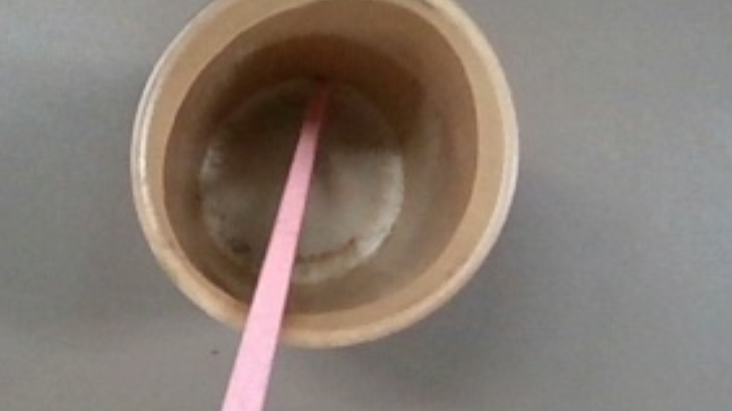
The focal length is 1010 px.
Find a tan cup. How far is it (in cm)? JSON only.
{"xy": [418, 165], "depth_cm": 30.5}
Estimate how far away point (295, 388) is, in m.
0.336
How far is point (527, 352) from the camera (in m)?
0.342
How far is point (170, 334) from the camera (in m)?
0.333
